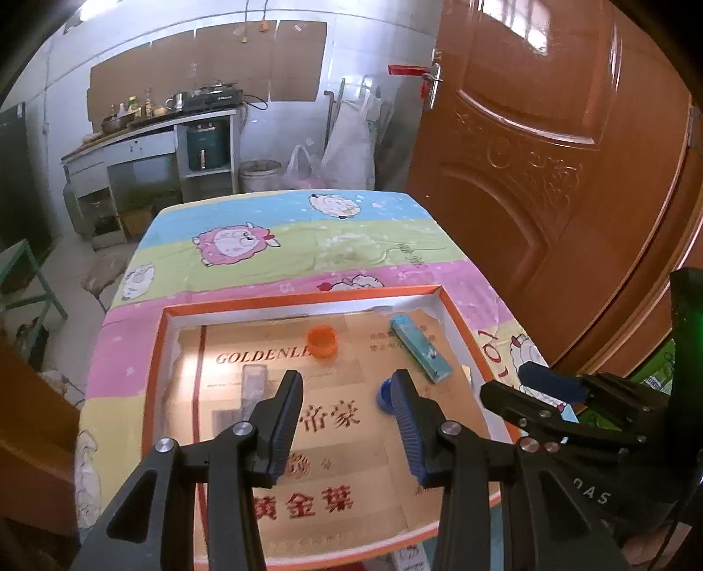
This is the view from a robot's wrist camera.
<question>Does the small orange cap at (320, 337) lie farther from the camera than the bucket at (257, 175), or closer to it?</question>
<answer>closer</answer>
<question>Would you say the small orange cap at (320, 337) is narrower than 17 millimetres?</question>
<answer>no</answer>
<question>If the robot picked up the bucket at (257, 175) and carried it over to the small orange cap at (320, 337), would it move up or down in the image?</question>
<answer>down</answer>
